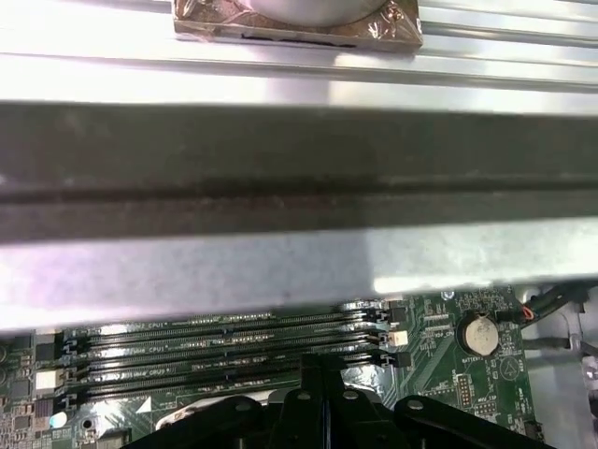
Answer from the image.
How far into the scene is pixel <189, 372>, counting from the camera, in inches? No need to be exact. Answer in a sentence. It's 7 in away.
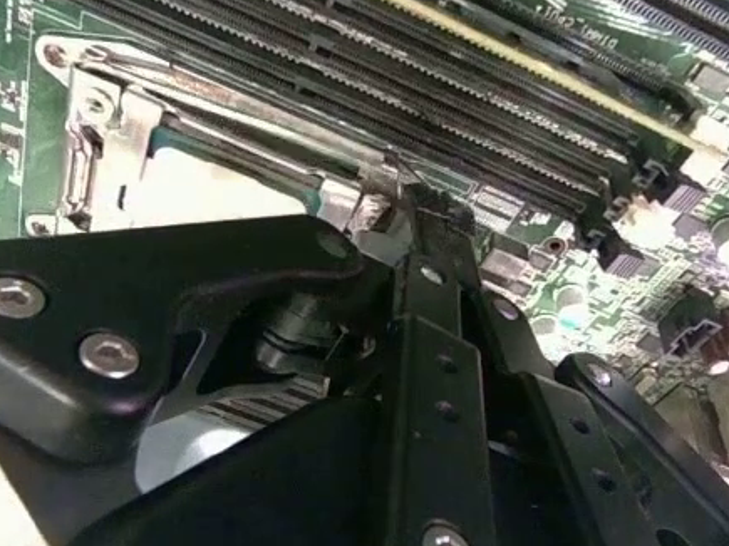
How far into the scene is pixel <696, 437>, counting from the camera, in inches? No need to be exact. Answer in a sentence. It's 7 in away.
